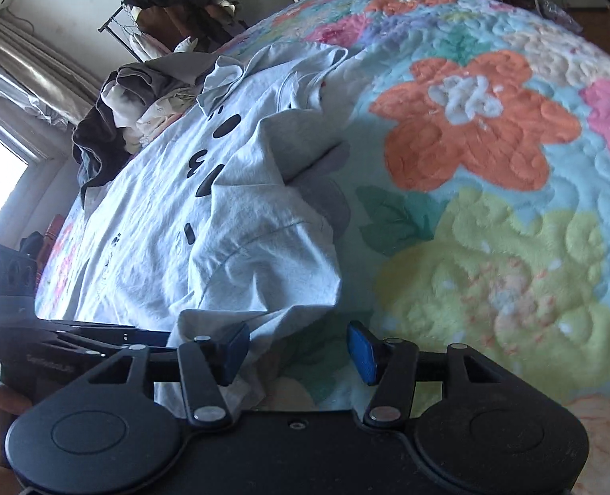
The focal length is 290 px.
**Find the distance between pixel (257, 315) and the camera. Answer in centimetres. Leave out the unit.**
15.1

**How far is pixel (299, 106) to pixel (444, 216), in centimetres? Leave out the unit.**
19.9

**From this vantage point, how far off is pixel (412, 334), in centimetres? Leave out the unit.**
14.3

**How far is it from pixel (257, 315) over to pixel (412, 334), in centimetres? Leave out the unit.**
8.2

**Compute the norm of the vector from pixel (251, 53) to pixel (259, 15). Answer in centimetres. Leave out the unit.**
94.0

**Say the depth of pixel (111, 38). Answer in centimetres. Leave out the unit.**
111.3

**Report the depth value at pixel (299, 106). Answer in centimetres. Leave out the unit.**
29.0

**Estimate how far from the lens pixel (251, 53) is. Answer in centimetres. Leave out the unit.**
60.7

